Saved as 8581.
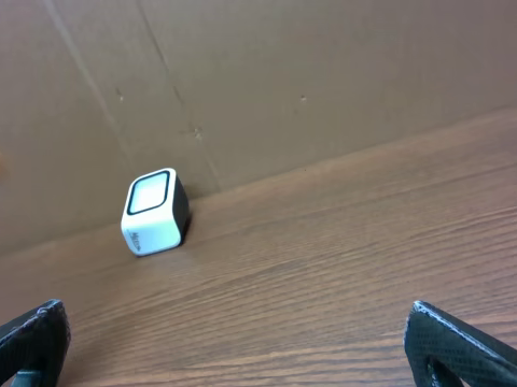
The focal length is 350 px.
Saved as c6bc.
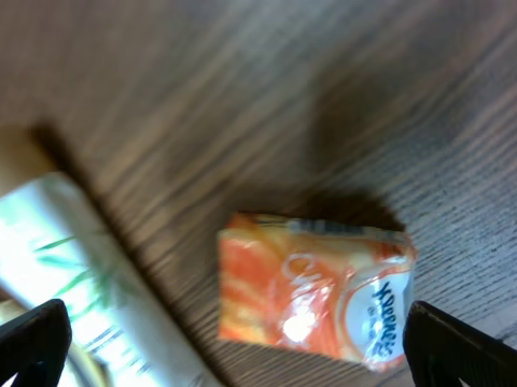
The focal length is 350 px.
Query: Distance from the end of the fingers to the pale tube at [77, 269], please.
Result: Something like 8.4 cm.
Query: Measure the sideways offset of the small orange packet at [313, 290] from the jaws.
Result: Close to 3.0 cm right.
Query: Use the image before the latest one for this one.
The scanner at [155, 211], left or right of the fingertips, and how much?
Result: It comes to 12.2 cm left.
